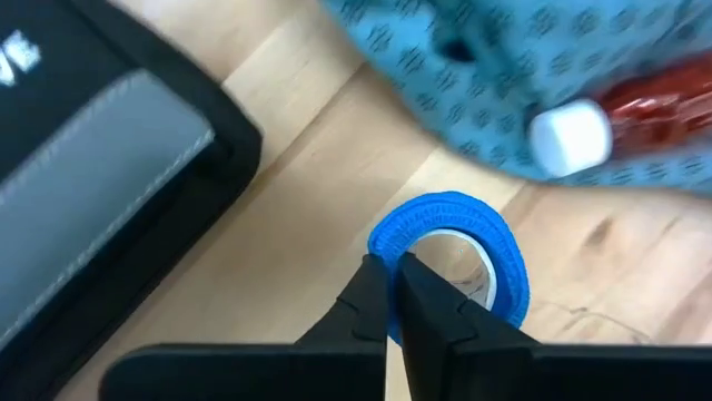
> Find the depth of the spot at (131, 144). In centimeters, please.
I'd estimate 8.9 centimeters.
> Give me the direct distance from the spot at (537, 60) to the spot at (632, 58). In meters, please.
About 0.051 meters, straight-line.
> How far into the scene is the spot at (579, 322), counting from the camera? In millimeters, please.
Approximately 180 millimeters.
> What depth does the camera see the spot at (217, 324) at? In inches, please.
About 6.1 inches from the camera.
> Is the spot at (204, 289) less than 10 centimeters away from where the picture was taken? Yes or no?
no
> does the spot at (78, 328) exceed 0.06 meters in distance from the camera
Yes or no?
yes
